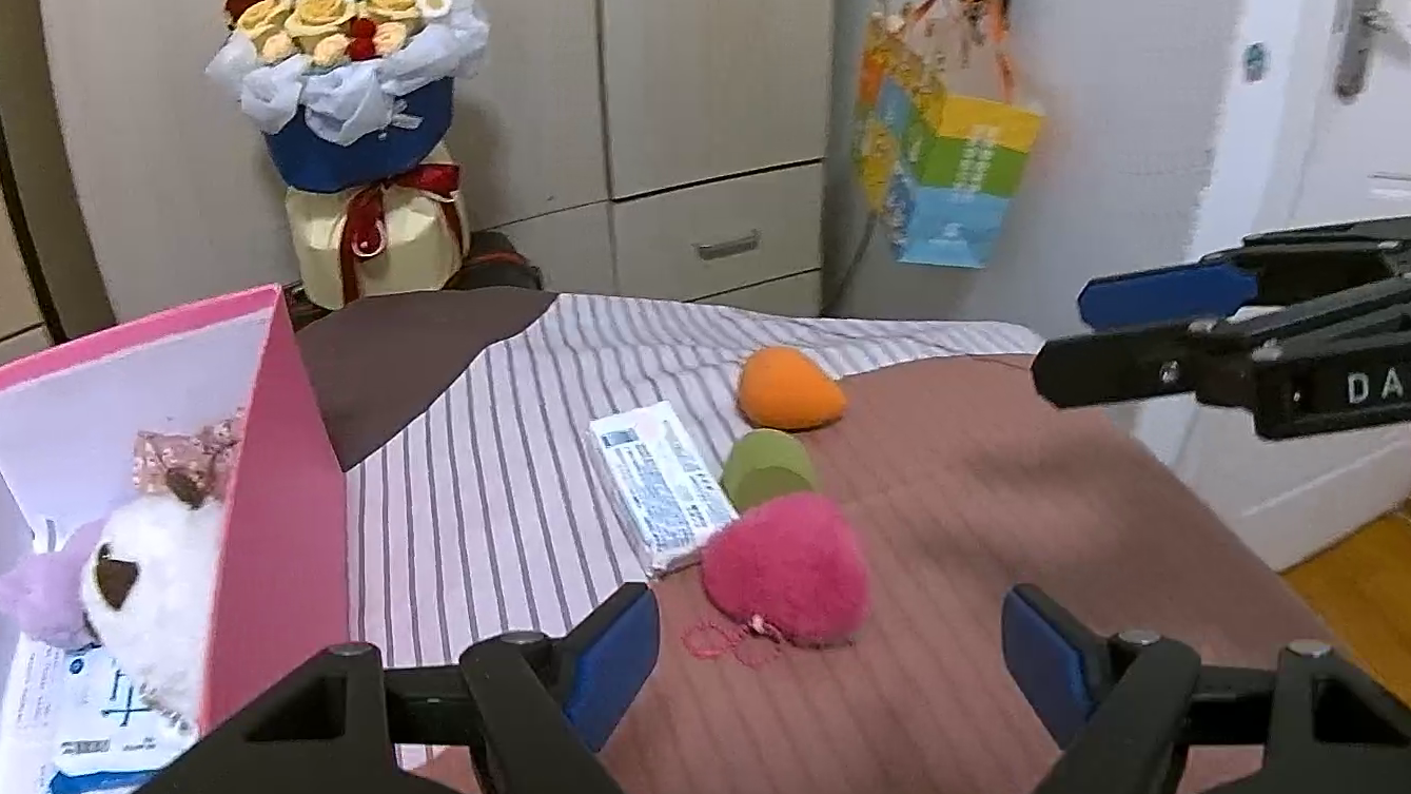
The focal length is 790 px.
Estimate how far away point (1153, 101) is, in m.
0.62
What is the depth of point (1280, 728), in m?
0.07
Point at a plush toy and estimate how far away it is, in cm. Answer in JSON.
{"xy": [167, 618], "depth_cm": 17.6}
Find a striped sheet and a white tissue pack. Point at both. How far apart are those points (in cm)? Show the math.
Striped sheet: pixel (483, 527), depth ≈ 31.9 cm
White tissue pack: pixel (669, 503), depth ≈ 31.3 cm
Offset across the image ≈ 8.7 cm
Depth offset = 31.9 - 31.3 = 0.6 cm
Distance = √(offset across the image² + depth offset²) = √(8.7² + 0.6²) = 8.7 cm
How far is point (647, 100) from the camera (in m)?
0.96
